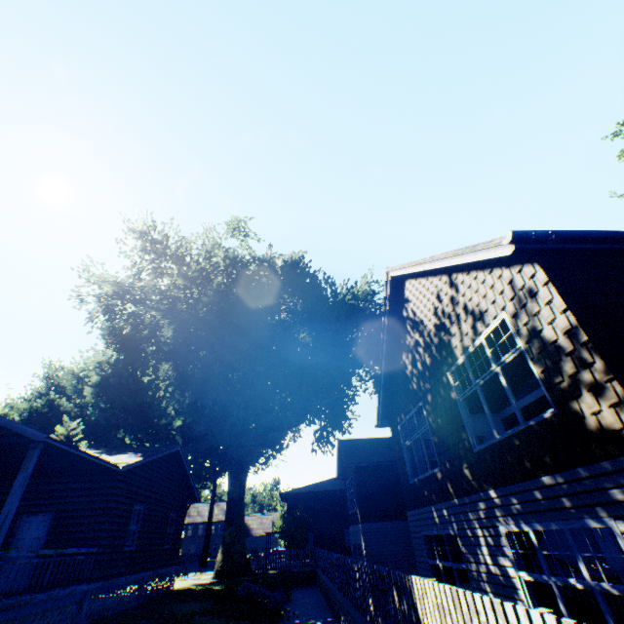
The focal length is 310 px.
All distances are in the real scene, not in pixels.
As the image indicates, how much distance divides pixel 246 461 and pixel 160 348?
41.0ft

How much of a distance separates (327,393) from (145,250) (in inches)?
952

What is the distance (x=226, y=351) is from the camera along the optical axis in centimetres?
2709

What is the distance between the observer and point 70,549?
9.82 m

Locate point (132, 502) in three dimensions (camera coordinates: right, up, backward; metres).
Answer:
(-7.82, -8.29, -13.56)

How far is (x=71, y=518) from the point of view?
1171cm

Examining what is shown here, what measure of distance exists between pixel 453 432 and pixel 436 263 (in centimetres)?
453

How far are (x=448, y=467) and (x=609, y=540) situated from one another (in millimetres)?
20253

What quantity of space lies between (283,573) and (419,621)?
24.5 m

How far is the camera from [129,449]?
16562 millimetres

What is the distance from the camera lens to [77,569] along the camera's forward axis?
10219mm

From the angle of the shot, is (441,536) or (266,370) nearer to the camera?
(441,536)

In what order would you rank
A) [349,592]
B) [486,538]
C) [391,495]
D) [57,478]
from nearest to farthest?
[486,538]
[349,592]
[57,478]
[391,495]

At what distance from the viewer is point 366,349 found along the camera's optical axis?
30688 mm

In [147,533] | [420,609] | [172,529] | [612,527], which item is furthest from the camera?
[172,529]

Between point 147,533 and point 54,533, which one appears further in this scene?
point 147,533

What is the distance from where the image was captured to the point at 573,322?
4785mm

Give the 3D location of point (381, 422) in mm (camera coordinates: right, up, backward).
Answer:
(3074, -4880, -13758)

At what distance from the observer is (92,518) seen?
11742 millimetres

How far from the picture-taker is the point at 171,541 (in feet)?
58.5

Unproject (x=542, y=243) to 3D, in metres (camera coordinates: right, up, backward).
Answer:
(3.97, 1.18, -5.38)

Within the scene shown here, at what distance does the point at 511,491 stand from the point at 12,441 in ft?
40.9

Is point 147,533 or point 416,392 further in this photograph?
point 147,533
